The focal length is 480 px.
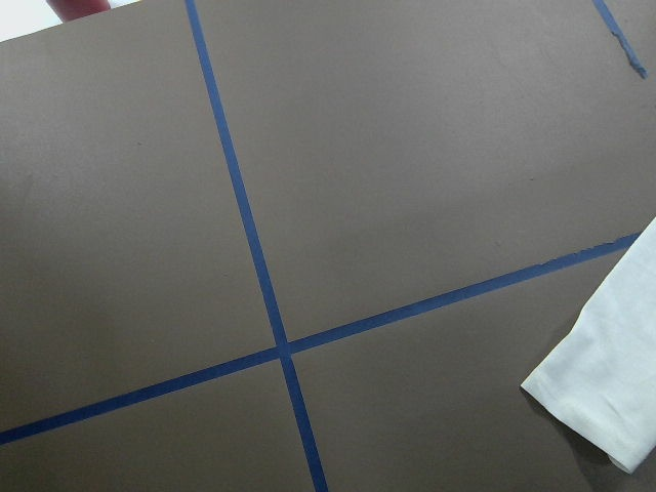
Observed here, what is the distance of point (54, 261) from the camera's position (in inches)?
16.88

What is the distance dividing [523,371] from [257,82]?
14.15 inches

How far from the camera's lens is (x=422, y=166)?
0.440 metres

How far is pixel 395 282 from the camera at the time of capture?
0.411m

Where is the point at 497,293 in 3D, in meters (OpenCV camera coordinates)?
(0.144, 0.038, 0.405)

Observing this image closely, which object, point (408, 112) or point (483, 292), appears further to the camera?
point (408, 112)

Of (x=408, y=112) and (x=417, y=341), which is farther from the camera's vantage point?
(x=408, y=112)

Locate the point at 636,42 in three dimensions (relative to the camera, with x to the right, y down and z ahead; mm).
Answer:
(304, -204, 469)

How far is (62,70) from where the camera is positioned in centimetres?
48.5

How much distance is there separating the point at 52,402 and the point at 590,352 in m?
0.443

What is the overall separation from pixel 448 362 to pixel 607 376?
0.124m

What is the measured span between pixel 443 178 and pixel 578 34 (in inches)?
8.35

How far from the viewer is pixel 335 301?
0.409 metres

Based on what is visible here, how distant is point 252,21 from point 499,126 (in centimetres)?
27.2

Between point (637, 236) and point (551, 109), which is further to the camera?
point (551, 109)

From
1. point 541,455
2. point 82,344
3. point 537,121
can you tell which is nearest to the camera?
point 541,455

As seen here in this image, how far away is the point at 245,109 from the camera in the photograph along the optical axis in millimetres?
464

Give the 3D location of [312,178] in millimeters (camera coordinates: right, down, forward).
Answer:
(-15, -65, 441)

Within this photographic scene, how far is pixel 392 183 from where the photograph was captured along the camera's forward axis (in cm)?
43.7

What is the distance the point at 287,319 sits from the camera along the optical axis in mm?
406

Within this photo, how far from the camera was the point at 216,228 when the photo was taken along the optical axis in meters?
0.432

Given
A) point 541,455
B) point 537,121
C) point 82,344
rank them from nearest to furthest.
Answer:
point 541,455 < point 82,344 < point 537,121

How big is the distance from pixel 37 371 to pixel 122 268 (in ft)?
0.360
